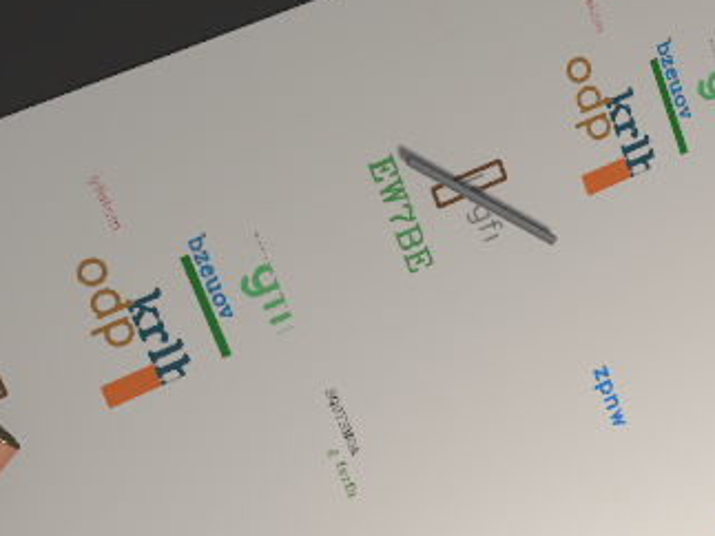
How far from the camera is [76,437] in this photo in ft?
1.201

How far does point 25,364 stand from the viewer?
0.361 metres

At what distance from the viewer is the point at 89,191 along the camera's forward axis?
0.363 metres

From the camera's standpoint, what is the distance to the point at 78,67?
14.19 inches

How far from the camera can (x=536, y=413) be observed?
40.6cm

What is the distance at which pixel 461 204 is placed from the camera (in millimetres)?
394

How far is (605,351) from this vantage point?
0.412 meters
